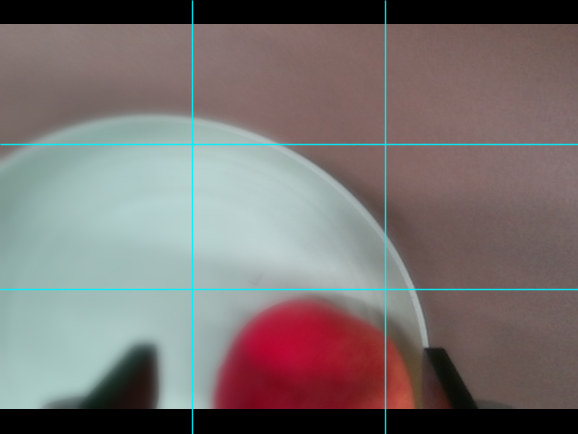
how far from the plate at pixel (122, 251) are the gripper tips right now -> 9.9 cm
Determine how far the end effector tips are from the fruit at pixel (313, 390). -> 1.5 cm
